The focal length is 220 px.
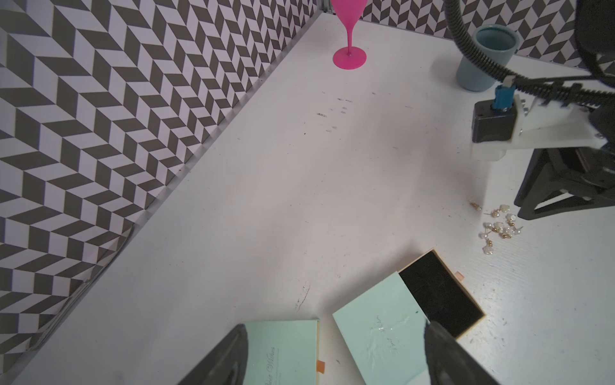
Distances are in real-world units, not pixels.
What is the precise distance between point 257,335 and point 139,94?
0.351m

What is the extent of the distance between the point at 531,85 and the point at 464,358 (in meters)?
0.211

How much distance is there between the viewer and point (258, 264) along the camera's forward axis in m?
0.311

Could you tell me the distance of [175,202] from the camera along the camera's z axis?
0.371 meters

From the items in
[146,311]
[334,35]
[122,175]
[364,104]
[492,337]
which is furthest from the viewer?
[334,35]

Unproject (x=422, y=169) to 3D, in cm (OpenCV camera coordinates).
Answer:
(17.1, -4.5, 35.0)

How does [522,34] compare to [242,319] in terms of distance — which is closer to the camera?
[242,319]

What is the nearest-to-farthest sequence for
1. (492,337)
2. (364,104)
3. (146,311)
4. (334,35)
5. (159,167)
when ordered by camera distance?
(492,337) < (146,311) < (159,167) < (364,104) < (334,35)

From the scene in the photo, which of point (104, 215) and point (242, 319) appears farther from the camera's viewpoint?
point (104, 215)

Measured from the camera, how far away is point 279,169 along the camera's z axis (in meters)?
0.379

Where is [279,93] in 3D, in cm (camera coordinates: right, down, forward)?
(-8.1, -21.1, 45.8)

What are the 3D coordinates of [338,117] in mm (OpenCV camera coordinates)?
(41, -148, 415)

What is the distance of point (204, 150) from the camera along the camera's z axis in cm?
42.0

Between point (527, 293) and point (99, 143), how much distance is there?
58.6 centimetres

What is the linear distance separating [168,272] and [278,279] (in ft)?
0.553

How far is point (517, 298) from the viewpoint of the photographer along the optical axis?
265mm

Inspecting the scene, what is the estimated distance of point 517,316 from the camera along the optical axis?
0.257m

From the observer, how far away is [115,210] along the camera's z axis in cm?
33.4

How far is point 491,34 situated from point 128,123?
2.029 ft

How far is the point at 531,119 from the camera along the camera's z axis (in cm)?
18.3

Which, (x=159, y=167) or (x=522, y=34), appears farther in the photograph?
(x=522, y=34)

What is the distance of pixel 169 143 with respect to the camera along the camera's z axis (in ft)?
1.229

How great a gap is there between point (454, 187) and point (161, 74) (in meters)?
0.479
